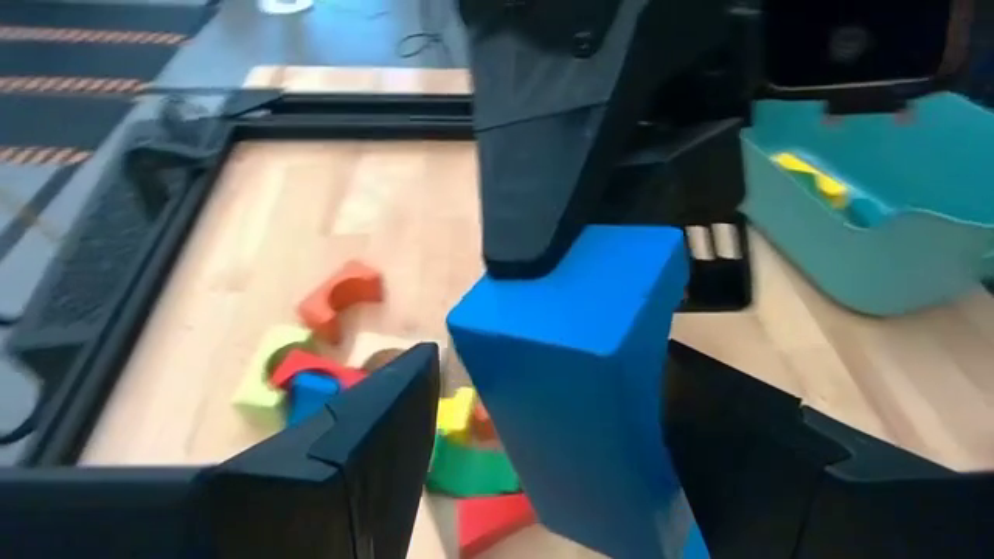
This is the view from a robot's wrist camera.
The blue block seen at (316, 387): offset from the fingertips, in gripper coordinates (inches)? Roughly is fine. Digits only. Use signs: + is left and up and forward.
5, -5, 7
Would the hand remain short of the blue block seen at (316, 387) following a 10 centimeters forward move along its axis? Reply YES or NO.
YES
